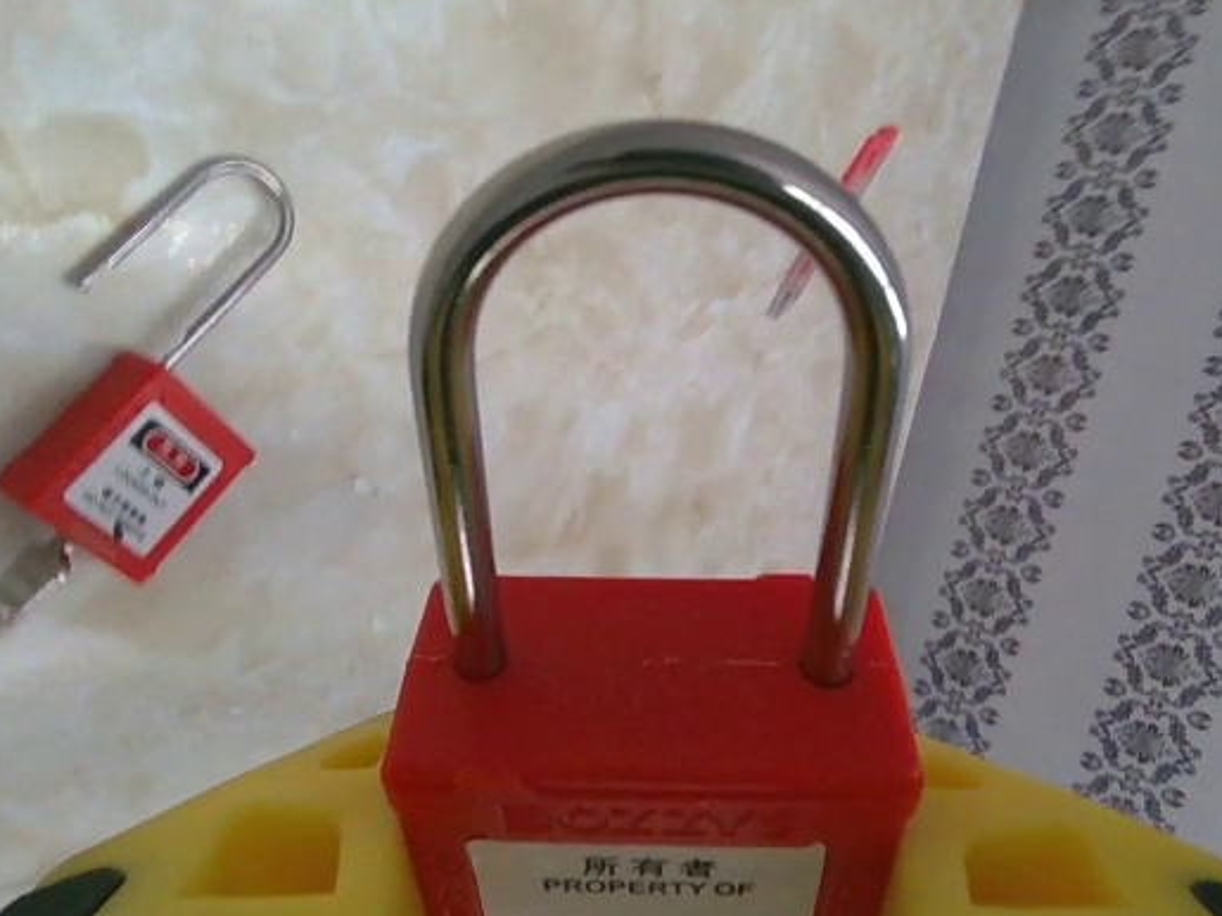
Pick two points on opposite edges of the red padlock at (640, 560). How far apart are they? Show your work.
Real span ~ 3.2 cm
Opposite edges: (440, 560), (872, 560)
Span in pixels = 872 - 440 = 432 px
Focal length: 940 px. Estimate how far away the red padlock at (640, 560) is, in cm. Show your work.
Distance from the camera = focal length * real span / span in pixels = 940 * 3.2 / 432 = 7.0 cm
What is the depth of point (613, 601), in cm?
8.0
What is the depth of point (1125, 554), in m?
0.668
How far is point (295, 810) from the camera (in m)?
0.069
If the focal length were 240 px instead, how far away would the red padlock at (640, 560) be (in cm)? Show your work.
Distance from the camera = focal length * real span / span in pixels = 240 * 3.2 / 432 = 1.8 cm
